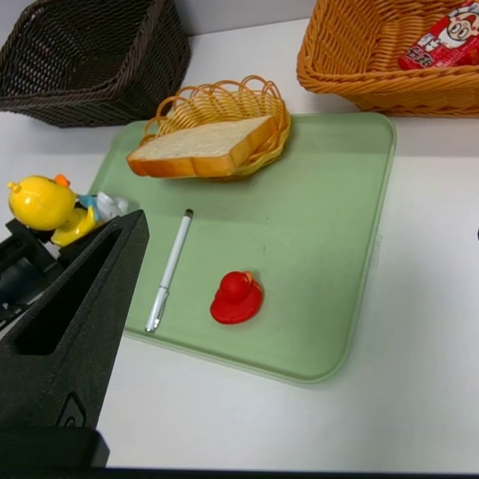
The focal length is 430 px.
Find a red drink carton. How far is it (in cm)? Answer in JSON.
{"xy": [468, 37], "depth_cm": 37.8}
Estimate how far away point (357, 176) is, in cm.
41.5
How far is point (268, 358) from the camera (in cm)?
37.4
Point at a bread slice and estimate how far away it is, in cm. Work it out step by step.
Position in the image: (205, 150)
Opposite edges: (127, 162), (262, 143)
Apparent span = √((262 − 127)² + (162 − 143)²) = 136 px
True span ≈ 13.3 cm
Depth = focal length × true span ÷ apparent span = 430 × 13.3 ÷ 136 = 42.1 cm
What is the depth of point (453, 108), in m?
0.389
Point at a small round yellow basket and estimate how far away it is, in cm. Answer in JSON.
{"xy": [228, 100], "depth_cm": 47.6}
